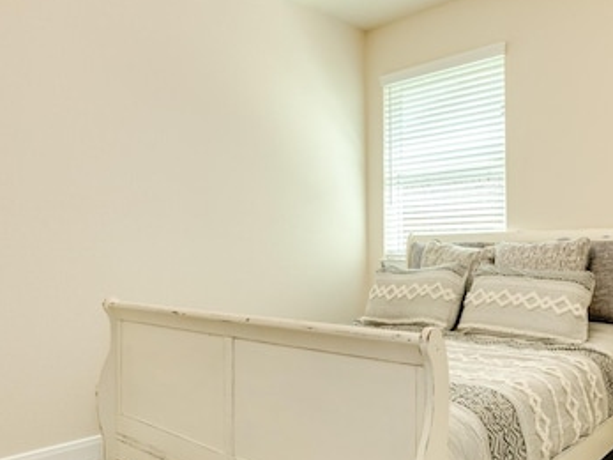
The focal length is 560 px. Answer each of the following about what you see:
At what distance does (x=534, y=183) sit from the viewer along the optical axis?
3.17m

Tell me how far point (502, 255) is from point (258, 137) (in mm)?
1573

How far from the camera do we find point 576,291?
2375 millimetres

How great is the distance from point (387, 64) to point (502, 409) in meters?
2.99

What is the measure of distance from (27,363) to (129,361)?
0.64 metres

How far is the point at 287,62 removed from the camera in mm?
3627

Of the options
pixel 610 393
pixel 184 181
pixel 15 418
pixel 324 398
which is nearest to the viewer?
pixel 324 398

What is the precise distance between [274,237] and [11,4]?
1704 millimetres

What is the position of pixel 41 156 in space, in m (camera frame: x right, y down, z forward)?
(-1.15, -0.31, 2.60)

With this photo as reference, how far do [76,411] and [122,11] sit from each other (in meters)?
1.92

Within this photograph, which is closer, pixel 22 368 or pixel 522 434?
pixel 522 434

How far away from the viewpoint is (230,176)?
3284 mm

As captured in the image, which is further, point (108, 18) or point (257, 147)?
point (257, 147)

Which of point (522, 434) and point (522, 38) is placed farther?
point (522, 38)

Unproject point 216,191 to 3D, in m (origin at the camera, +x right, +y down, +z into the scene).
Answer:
(-0.49, -0.20, 3.21)

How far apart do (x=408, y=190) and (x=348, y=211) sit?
0.44 m

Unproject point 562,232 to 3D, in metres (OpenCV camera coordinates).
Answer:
(1.39, 0.02, 2.96)

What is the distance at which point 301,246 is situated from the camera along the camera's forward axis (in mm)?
3623

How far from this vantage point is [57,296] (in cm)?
261

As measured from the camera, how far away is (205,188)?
3.17 meters

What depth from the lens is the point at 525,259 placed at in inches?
108

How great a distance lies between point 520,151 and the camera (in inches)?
127

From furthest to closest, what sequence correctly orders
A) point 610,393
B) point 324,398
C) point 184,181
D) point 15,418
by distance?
1. point 184,181
2. point 15,418
3. point 610,393
4. point 324,398
